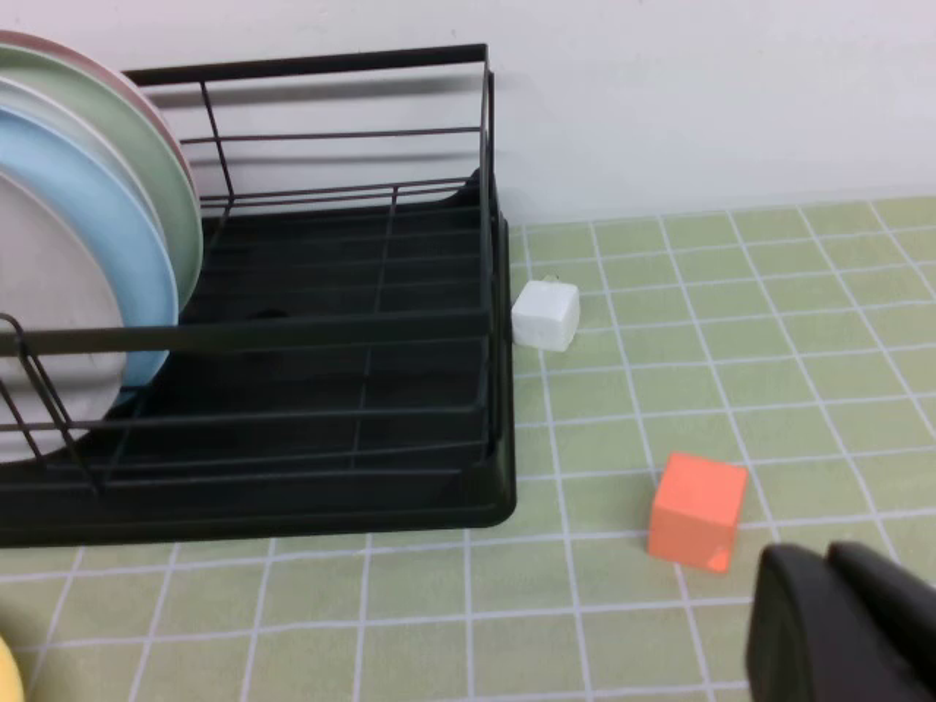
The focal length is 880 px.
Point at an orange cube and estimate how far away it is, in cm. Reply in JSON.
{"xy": [699, 512], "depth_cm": 40.9}
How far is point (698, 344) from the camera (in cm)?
57.1
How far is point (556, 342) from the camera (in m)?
0.571
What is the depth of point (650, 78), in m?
0.658
